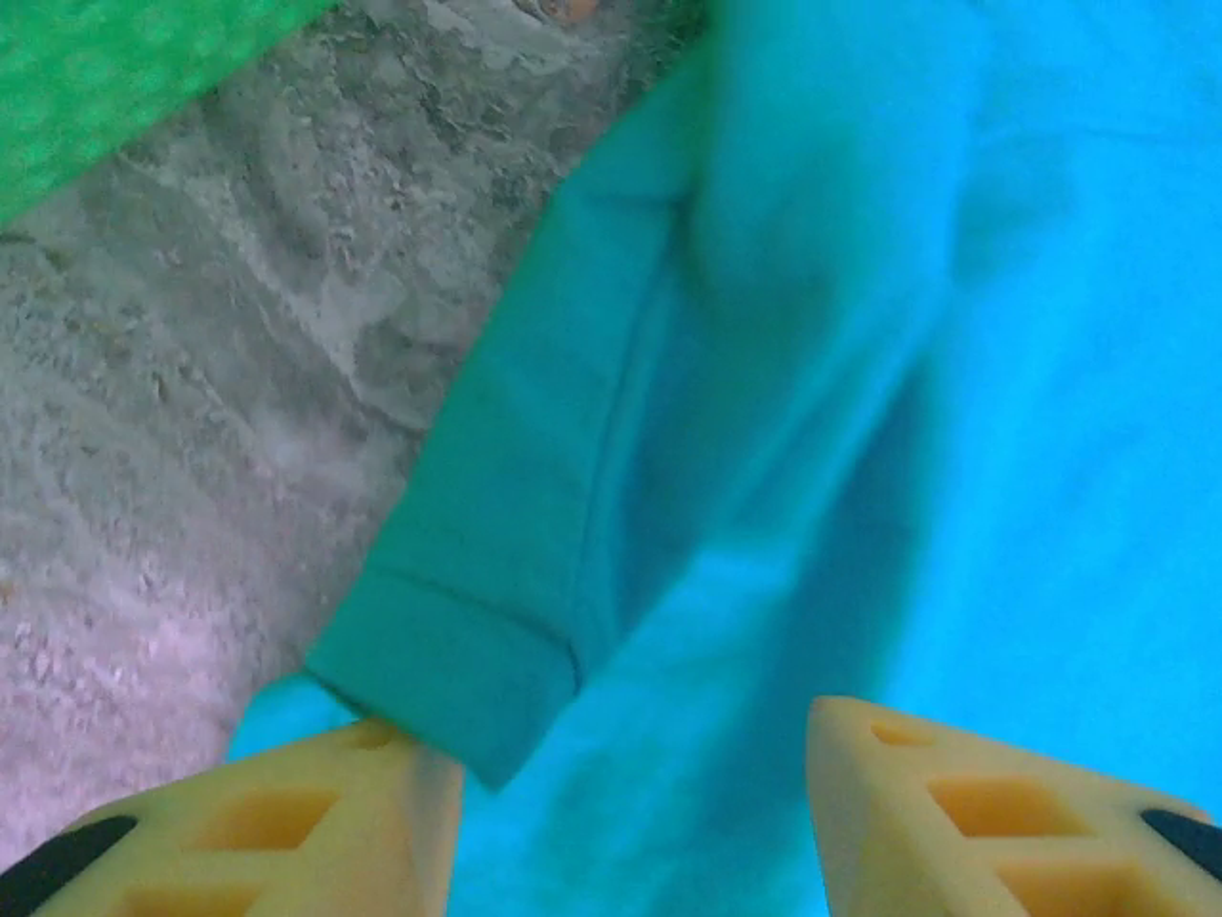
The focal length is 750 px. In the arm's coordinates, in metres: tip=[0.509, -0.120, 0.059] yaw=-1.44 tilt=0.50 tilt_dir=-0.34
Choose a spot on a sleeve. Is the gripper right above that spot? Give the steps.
Sleeve: pixel (722, 285)
Where the gripper would land: (581, 667)
Error right in the picture ≈ 0.022 m
Error up in the picture ≈ 0.063 m
Picture right, in the arm's axes = (cos(yaw), sin(yaw)) = (cos(-1.44), sin(-1.44)) = (0.130, -0.991)
Picture up, in the arm's axes = (-sin(yaw), cos(yaw)) = (0.991, 0.130)
Move = error right * picture right + error up * picture up = 0.022 * (0.130, -0.991) + 0.063 * (0.991, 0.130) = (0.065, -0.014) m
Target = tip + move = (0.509, -0.120) + (0.065, -0.014) = (0.574, -0.134) m
Length of the move = sqrt(0.065^2 + (-0.014)^2) = 0.066 m
Lined up (within 0.02 m)? 0.066 >= 0.02, so no
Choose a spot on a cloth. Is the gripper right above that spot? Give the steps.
Cloth: pixel (833, 402)
Where the gripper would land: (581, 667)
Error right in the picture ≈ 0.041 m
Error up in the picture ≈ 0.044 m
Picture right, in the arm's axes = (cos(yaw), sin(yaw)) = (cos(-1.44), sin(-1.44)) = (0.130, -0.991)
Picture up, in the arm's axes = (-sin(yaw), cos(yaw)) = (0.991, 0.130)
Move = error right * picture right + error up * picture up = 0.041 * (0.130, -0.991) + 0.044 * (0.991, 0.130) = (0.049, -0.035) m
Target = tip + move = (0.509, -0.120) + (0.049, -0.035) = (0.558, -0.155) m
Length of the move = sqrt(0.049^2 + (-0.035)^2) = 0.060 m
Lined up (within 0.02 m)? 0.060 >= 0.02, so no
